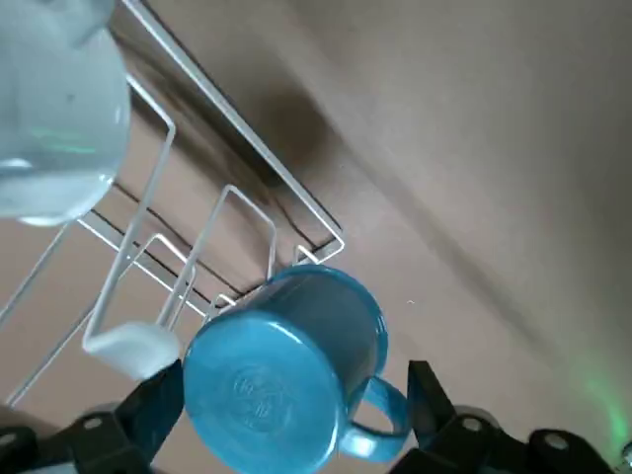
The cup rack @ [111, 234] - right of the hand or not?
no
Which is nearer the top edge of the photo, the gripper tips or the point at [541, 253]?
the point at [541, 253]
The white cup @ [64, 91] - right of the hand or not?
no
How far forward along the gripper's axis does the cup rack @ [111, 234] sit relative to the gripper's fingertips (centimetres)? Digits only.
12.0
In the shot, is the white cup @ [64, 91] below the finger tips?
no
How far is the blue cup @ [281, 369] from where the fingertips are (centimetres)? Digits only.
2.5
